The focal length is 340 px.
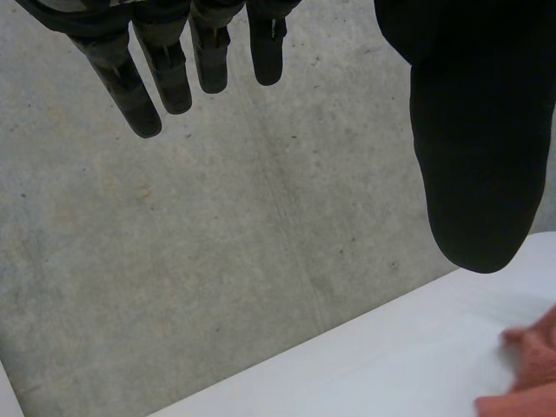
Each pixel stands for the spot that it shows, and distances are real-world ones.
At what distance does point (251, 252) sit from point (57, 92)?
46.9 cm

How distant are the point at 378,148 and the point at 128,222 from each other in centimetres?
56.2

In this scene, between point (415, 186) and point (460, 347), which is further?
point (415, 186)

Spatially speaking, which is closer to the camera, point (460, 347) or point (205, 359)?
point (460, 347)

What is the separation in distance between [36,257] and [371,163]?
2.295ft

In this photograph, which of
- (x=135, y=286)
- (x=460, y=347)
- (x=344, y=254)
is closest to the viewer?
(x=460, y=347)

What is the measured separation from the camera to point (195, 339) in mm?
681

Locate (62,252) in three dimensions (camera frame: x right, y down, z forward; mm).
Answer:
(-397, 75, 619)

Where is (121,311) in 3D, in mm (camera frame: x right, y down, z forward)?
(-300, 191, 645)

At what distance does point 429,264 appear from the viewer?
82.3cm

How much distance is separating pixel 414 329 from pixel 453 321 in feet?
0.23

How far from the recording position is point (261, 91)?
71.6cm

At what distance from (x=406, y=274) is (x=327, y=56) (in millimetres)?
535

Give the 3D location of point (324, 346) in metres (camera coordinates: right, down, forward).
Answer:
(0.093, 0.275, 0.692)

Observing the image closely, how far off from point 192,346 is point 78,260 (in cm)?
27.2

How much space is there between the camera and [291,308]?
0.73 metres

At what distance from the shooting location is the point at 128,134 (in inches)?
25.54

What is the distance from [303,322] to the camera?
29.12 inches

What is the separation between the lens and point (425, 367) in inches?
20.97

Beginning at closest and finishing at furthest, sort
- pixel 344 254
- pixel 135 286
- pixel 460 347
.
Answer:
pixel 460 347 < pixel 135 286 < pixel 344 254

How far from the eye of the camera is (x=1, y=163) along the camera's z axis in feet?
1.95

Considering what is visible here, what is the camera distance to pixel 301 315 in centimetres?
73.9

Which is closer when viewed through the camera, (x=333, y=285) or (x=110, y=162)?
(x=110, y=162)
